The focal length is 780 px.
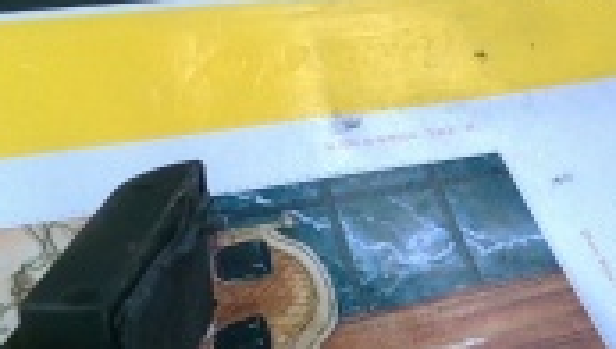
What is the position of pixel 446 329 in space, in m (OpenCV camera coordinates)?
(0.027, 0.030, 0.148)

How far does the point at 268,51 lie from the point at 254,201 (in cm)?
4.1

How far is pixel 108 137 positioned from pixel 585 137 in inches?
4.24

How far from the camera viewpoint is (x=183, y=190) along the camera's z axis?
3.72 inches

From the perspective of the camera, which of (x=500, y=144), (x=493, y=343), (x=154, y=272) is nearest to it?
(x=154, y=272)

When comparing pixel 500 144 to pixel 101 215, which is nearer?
pixel 101 215

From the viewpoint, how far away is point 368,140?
171mm

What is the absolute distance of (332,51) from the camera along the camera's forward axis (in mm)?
184

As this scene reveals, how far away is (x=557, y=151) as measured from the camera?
17.5cm

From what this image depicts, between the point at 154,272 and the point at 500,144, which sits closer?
the point at 154,272

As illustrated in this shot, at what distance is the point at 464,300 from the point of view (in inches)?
5.97

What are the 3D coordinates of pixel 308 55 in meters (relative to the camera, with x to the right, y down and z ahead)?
(0.000, -0.028, 0.183)

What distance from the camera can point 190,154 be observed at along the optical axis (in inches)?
6.43

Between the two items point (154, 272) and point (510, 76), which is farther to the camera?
point (510, 76)

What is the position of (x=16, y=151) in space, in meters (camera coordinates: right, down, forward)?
(-0.058, -0.005, 0.158)

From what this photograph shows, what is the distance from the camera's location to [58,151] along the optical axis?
0.160 m

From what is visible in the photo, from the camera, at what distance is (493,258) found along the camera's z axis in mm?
158

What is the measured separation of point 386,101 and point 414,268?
0.141ft

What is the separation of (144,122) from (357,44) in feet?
0.180

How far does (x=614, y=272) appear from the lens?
157 millimetres

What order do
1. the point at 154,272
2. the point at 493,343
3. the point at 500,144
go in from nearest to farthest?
1. the point at 154,272
2. the point at 493,343
3. the point at 500,144

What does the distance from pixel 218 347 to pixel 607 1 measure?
14.2cm
